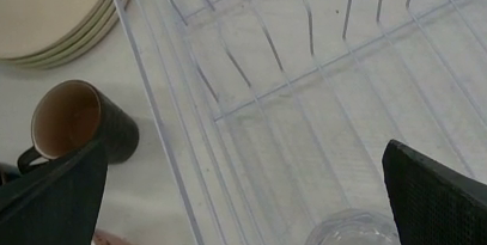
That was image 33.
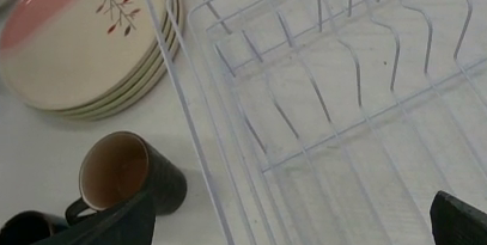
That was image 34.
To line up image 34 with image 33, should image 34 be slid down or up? Up.
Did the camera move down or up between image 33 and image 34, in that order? Up.
